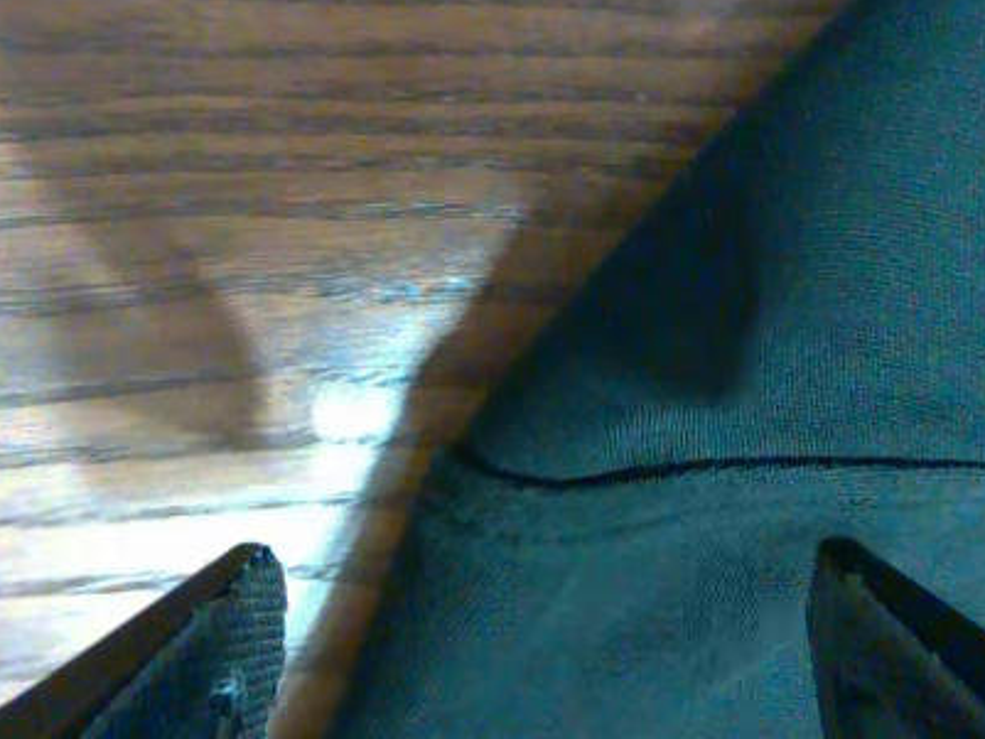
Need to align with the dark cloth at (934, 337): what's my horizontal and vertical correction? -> Right 0.057m, up 0.019m.
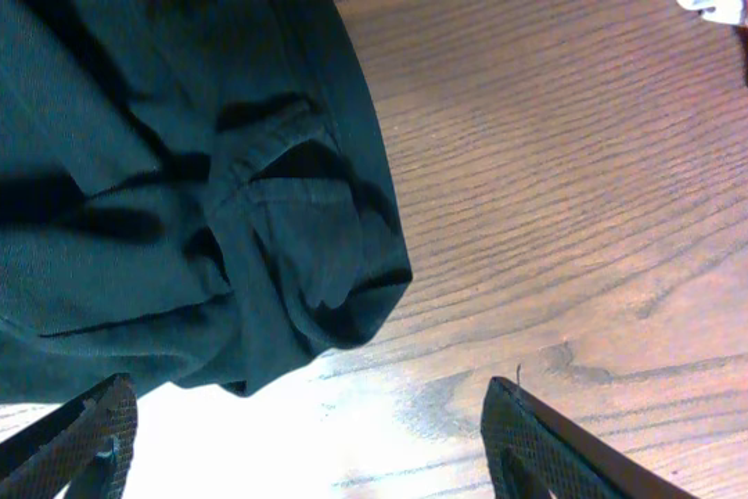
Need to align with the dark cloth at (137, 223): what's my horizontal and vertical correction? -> Left 0.064m, up 0.010m.
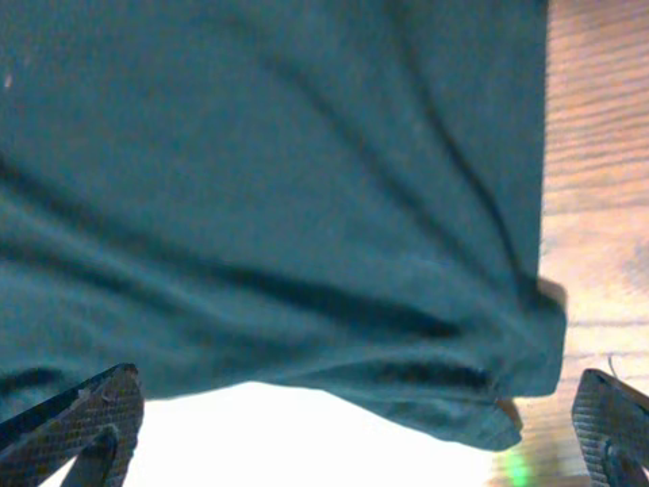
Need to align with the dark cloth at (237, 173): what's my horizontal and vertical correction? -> Left 0.068m, up 0.005m.
